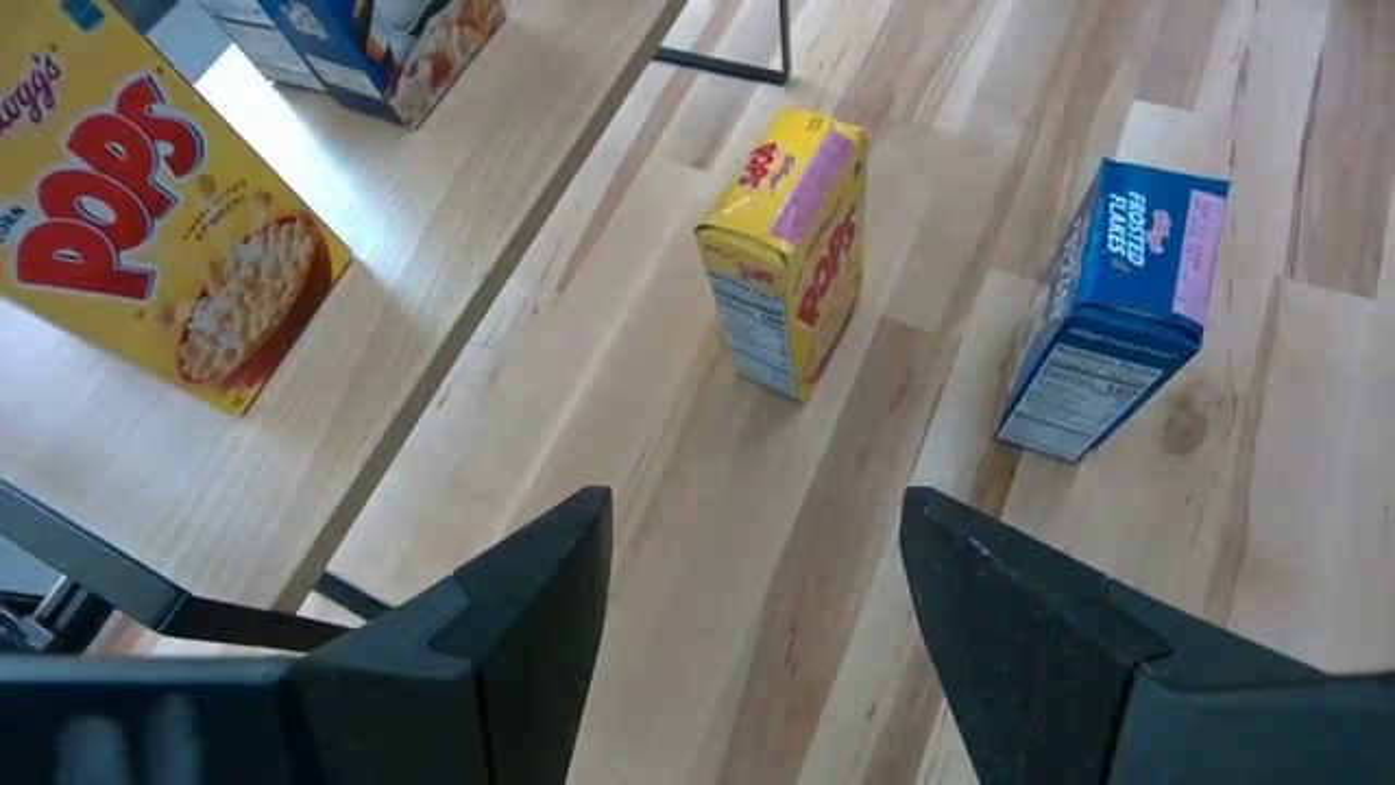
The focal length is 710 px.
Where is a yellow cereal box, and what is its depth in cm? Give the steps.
Position in the image: (171, 258)
Opposite edges: (52, 318), (204, 100)
Span in pixels = √((204 − 52)² + (318 − 100)²) = 266 px
Real span ≈ 7.1 cm
Depth = focal length × real span ÷ span in pixels = 710 × 7.1 ÷ 266 = 19.0 cm
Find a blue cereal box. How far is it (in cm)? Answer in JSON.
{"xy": [1112, 336], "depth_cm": 24.0}
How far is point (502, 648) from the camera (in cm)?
6.2
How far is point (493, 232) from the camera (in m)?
0.258
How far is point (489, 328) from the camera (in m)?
0.419
